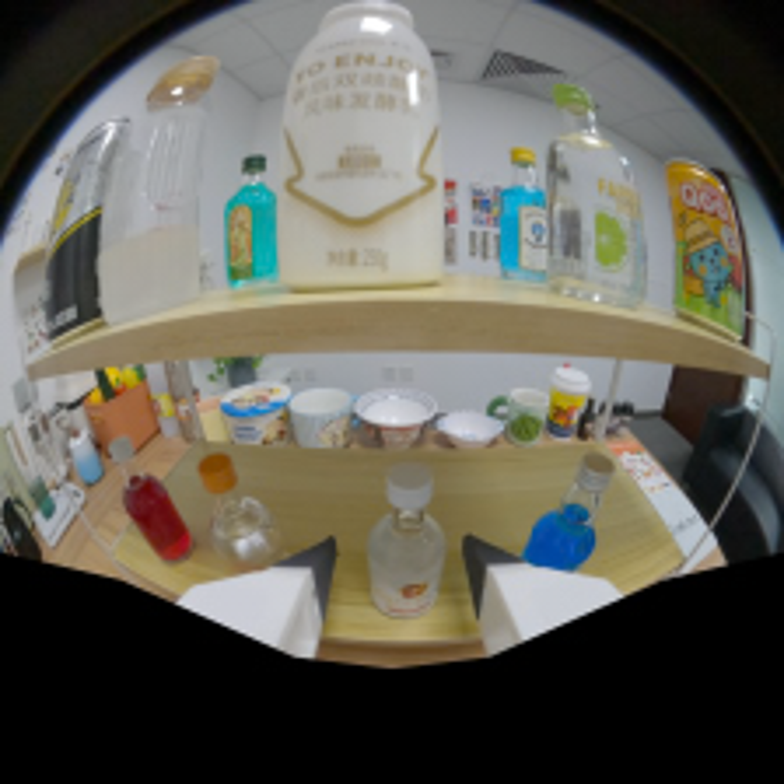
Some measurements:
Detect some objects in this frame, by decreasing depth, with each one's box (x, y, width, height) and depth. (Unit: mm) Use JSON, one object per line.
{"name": "white bowl", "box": [438, 410, 66, 38], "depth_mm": 583}
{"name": "white bowl", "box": [354, 388, 84, 60], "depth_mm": 563}
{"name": "white yogurt bottle", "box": [546, 364, 46, 77], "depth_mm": 527}
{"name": "white mug", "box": [290, 388, 64, 60], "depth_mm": 512}
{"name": "clear glass bottle", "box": [224, 154, 52, 133], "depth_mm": 158}
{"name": "blue liquid bottle", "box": [500, 147, 46, 137], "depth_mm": 146}
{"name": "red liquid bottle", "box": [108, 438, 84, 122], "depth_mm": 138}
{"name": "clear glass bottle", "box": [200, 455, 84, 115], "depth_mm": 127}
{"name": "clear glass bottle", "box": [522, 452, 94, 118], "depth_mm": 122}
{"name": "clear glass bottle", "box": [368, 462, 76, 158], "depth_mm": 119}
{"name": "clear bottle orange cap", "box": [200, 455, 38, 39], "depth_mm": 118}
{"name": "clear glass bottle", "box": [546, 84, 102, 224], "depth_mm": 67}

